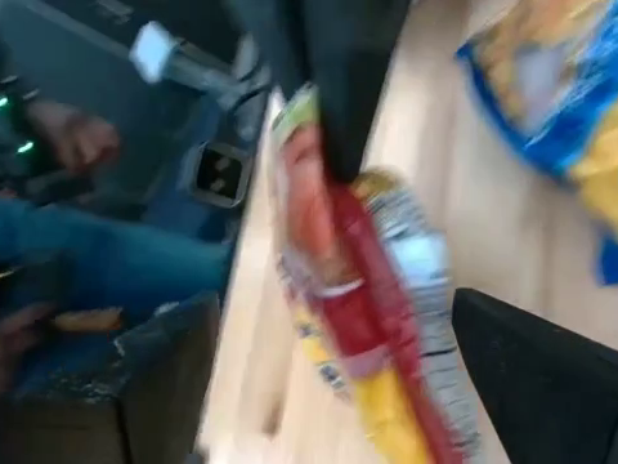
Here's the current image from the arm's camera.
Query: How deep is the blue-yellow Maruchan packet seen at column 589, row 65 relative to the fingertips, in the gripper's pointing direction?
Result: Something like 56 mm.
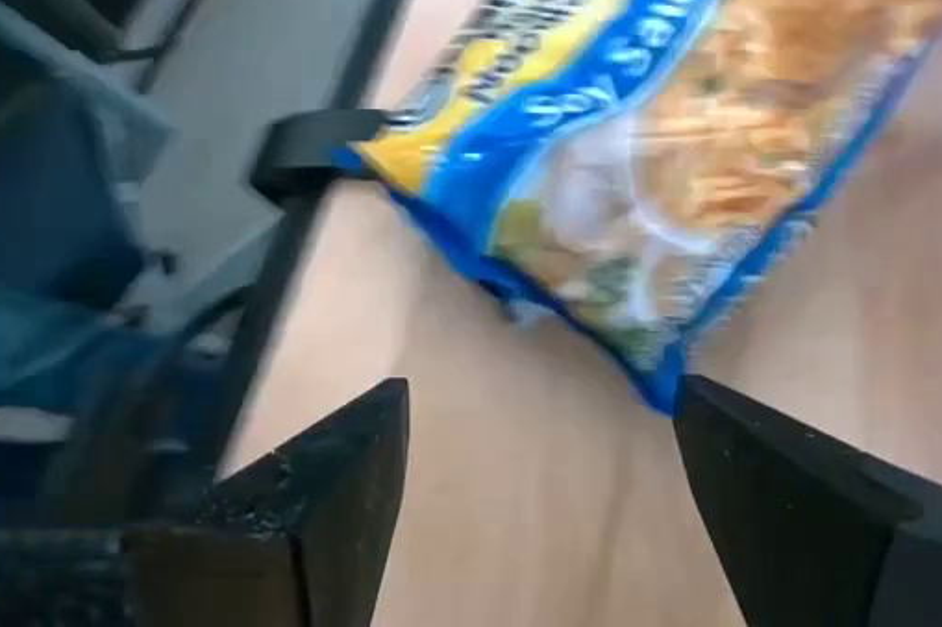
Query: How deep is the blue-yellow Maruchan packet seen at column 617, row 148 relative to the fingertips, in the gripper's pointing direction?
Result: Something like 39 mm.
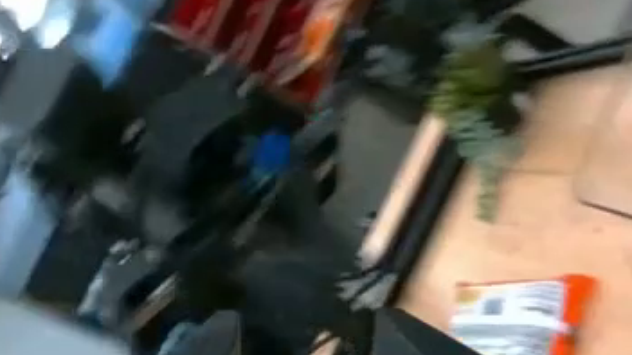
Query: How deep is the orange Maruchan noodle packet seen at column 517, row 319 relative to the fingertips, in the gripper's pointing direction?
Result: Something like 333 mm.
